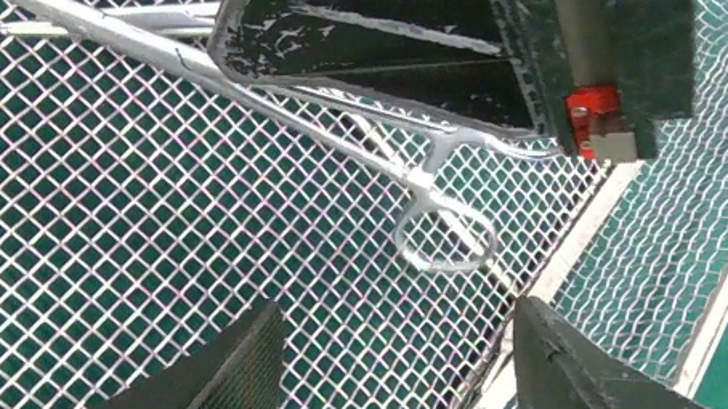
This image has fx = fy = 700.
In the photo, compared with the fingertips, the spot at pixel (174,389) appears lower.
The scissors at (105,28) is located 0.11 metres from the end effector's fingertips.
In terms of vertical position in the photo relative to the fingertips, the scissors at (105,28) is further up.
